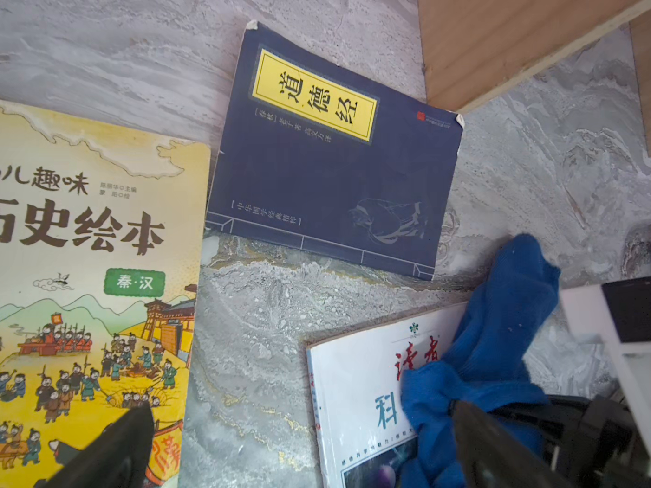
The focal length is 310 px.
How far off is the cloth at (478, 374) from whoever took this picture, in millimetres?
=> Roughly 236 mm
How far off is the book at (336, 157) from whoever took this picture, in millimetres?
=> Roughly 229 mm
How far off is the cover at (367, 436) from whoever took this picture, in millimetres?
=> Roughly 227 mm
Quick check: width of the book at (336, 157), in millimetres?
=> Roughly 129 mm
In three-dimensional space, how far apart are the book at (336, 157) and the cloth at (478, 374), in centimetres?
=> Roughly 18.6 cm
